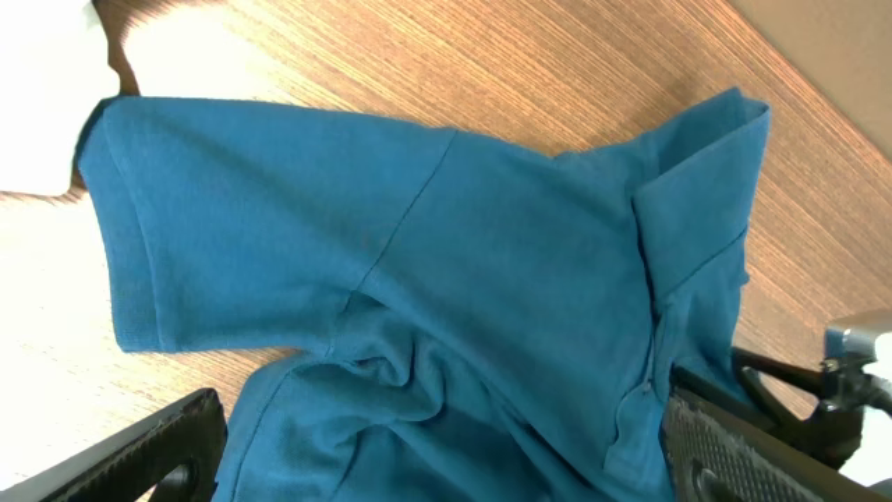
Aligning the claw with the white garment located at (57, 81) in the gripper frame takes 194 millimetres to the left and 50 millimetres up.
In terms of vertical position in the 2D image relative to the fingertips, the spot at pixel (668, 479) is further down.
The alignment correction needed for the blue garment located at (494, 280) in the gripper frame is 30 millimetres to the right and 70 millimetres down.
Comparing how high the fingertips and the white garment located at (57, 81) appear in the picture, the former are lower.
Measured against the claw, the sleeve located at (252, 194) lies left.
